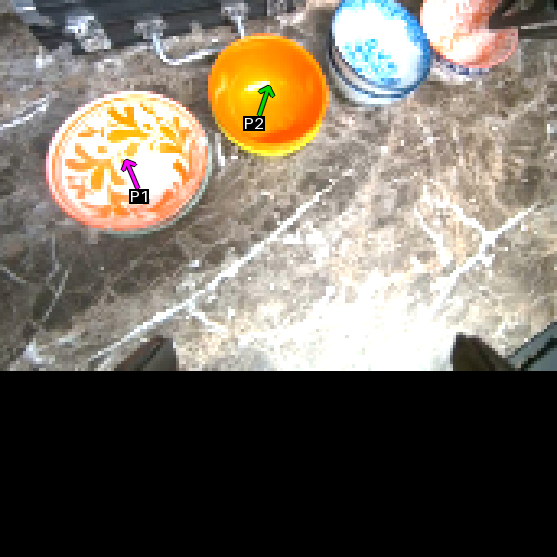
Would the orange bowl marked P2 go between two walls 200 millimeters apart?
yep
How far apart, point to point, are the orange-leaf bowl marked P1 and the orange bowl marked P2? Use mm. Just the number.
151
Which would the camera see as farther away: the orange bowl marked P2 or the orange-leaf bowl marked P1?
orange bowl
